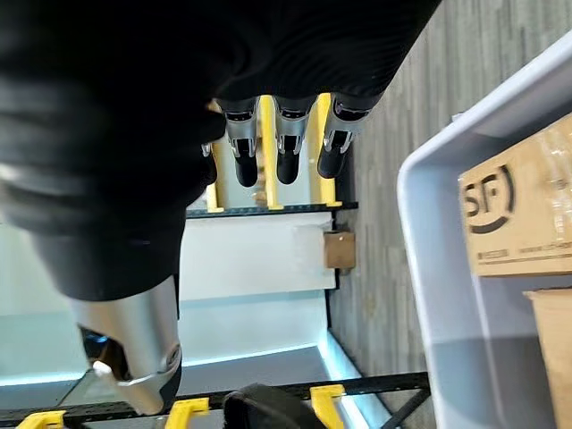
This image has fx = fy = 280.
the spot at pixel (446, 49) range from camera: 951 millimetres.
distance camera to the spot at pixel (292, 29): 67 millimetres.
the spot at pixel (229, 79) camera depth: 66 millimetres.
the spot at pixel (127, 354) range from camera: 92 millimetres.
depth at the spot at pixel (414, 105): 1103 millimetres.
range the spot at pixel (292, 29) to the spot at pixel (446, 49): 1200 millimetres.
